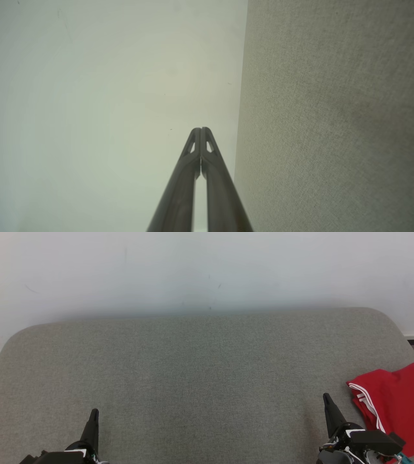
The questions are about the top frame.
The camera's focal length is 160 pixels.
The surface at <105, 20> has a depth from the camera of 32 centimeters.
